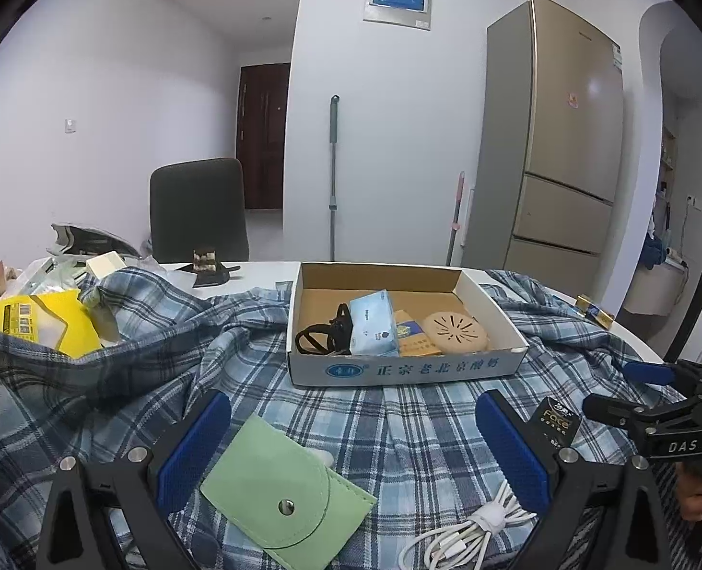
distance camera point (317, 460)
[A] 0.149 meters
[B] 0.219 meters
A
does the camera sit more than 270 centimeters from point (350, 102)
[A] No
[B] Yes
A
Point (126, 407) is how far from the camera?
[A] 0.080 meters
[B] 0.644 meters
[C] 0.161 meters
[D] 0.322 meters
C
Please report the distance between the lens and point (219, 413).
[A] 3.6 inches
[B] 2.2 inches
A
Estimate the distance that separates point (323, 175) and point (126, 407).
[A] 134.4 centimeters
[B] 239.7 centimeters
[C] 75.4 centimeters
A
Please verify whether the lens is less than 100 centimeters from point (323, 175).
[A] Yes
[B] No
B
